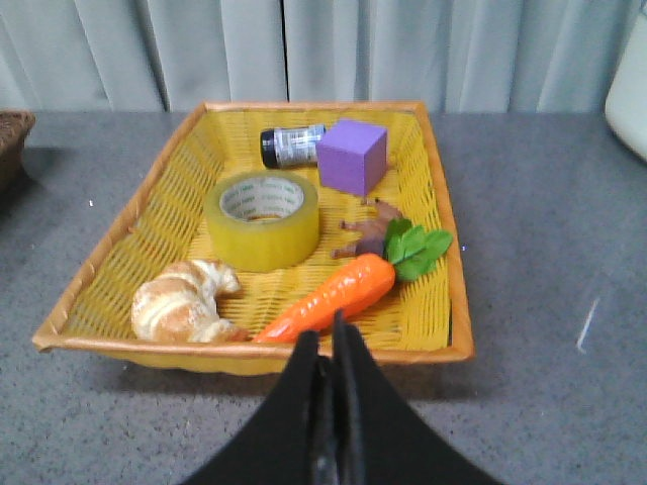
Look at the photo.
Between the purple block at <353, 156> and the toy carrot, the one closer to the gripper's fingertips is the toy carrot.
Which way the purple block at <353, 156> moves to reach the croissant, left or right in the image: left.
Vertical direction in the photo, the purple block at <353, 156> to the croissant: down.
